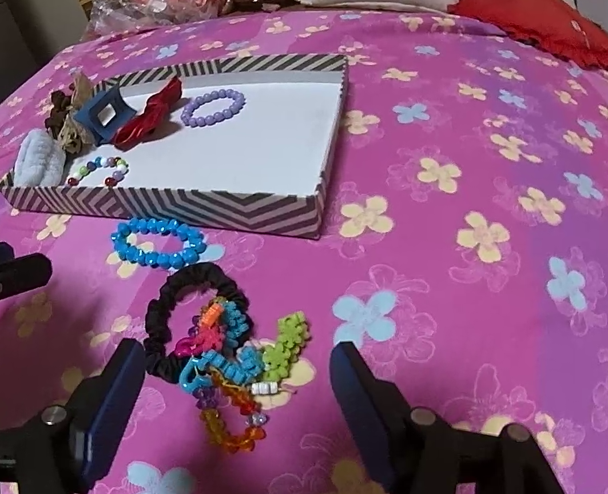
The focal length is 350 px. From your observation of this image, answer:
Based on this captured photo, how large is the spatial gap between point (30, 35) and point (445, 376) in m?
2.106

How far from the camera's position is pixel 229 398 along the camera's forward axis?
162 mm

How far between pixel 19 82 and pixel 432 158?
5.227ft

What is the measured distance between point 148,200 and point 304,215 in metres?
0.109

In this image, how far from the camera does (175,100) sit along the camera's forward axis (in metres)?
0.355

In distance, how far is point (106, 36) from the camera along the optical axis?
707 millimetres

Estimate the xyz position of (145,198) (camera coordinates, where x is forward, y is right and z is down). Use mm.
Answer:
(222, -108, -35)

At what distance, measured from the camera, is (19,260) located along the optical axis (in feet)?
0.444

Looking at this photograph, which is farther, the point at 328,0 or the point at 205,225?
the point at 328,0

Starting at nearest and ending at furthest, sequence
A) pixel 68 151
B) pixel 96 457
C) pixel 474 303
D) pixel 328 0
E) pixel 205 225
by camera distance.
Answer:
pixel 96 457 < pixel 474 303 < pixel 205 225 < pixel 68 151 < pixel 328 0

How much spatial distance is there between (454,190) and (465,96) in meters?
0.167

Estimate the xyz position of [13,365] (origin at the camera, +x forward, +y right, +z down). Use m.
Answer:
(0.174, -0.201, 0.086)

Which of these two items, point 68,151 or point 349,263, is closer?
point 349,263

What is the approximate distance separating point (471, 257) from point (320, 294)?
4.00 inches

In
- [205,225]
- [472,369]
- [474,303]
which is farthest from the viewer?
[205,225]

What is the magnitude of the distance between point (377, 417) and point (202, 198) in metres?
0.171

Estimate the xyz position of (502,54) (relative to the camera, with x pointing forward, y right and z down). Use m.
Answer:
(0.429, 0.332, -0.298)

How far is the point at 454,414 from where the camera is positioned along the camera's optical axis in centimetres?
14.9

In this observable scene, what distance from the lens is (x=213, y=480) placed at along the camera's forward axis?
0.446ft

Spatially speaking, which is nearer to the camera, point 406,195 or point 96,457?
point 96,457

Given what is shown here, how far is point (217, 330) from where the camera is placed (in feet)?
0.503

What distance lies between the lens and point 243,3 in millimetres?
779

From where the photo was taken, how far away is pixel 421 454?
0.219ft
